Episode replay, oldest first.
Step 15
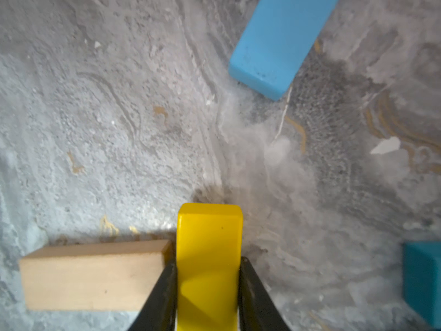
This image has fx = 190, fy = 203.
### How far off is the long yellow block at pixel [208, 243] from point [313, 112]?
0.077m

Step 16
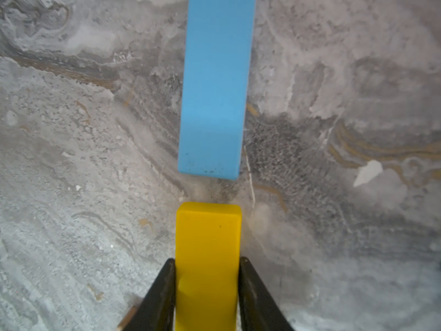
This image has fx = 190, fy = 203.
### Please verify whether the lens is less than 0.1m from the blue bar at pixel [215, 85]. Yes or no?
yes

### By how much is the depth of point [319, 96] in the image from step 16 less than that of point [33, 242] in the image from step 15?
0.027m

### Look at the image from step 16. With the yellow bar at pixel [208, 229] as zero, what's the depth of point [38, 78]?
0.033m

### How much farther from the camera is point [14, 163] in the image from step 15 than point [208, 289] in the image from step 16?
0.029m

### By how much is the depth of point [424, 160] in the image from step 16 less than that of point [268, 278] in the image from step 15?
0.022m

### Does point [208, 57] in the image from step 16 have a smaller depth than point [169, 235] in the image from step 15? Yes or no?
yes

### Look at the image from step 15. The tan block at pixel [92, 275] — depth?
0.094m

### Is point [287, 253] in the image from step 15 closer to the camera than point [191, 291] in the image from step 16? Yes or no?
no

